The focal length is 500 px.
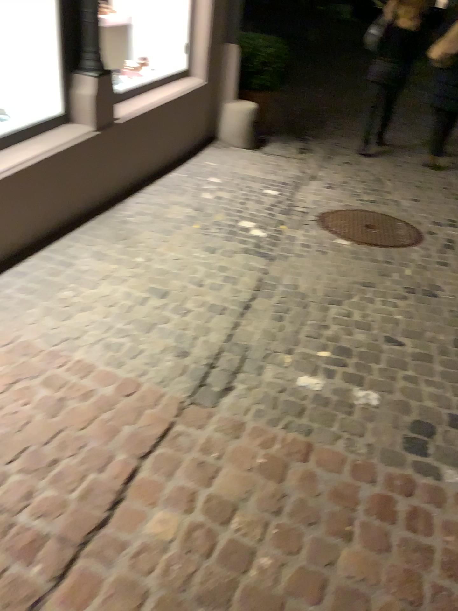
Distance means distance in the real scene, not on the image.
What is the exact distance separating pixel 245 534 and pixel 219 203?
2692mm

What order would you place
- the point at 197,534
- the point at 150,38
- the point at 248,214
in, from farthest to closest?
the point at 150,38, the point at 248,214, the point at 197,534

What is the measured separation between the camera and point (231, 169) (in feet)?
14.7

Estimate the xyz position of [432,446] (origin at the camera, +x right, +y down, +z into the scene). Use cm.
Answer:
(70, 51, 173)

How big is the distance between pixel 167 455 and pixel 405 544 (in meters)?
0.73

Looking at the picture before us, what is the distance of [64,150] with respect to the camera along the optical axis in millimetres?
2736

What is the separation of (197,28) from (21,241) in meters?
3.03

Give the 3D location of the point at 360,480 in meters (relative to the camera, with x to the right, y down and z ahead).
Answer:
(0.41, 0.56, 1.57)

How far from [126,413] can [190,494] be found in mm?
393

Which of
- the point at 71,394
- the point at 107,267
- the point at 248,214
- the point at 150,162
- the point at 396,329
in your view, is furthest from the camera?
the point at 150,162

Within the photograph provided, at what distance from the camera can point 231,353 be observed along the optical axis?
2115 mm

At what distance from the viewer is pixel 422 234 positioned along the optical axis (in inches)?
142

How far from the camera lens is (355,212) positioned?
3.86 m

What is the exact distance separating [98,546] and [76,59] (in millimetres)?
2669

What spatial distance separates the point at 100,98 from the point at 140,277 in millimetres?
1237

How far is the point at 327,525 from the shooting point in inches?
55.8

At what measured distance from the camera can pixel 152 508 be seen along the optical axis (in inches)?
56.1

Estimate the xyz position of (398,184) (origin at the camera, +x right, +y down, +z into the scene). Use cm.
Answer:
(160, -108, 473)

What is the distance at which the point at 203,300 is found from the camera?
2459mm

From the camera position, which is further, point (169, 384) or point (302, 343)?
point (302, 343)

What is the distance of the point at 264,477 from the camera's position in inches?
61.0

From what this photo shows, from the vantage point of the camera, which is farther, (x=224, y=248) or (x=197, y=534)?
(x=224, y=248)

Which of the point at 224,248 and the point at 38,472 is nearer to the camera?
the point at 38,472
